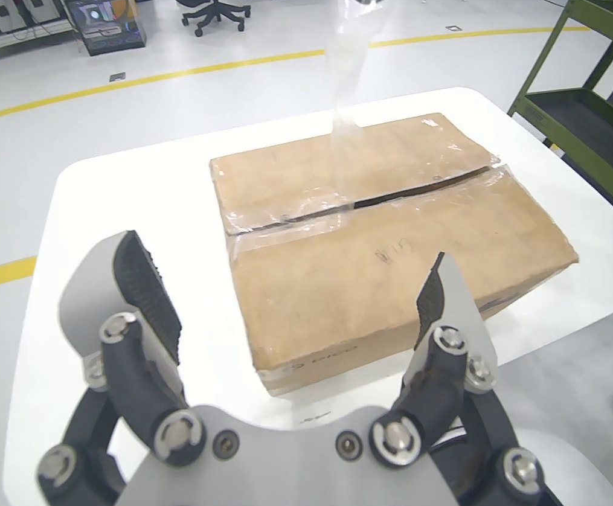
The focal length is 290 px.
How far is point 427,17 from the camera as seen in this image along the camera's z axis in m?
2.705

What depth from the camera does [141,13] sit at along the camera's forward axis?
278.0 centimetres

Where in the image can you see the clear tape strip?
(350,60)

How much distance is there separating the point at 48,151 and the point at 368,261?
207.5cm

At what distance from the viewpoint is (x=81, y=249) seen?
44.2 cm

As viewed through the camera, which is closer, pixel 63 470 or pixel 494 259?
pixel 63 470

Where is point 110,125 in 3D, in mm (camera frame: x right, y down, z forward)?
(-1215, -791, 1648)

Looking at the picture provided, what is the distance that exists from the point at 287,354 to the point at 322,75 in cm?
225.5

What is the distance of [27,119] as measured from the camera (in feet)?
5.485

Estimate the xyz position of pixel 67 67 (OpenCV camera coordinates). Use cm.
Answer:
(-193.5, -150.3, 205.8)

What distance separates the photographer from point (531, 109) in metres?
0.977

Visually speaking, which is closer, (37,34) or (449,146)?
(449,146)

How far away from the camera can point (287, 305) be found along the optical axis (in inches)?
9.10

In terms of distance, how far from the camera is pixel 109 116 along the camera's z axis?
1.695 m

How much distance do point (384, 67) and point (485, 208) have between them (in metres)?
2.274

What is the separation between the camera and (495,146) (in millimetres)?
611

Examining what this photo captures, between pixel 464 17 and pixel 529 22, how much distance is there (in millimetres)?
747
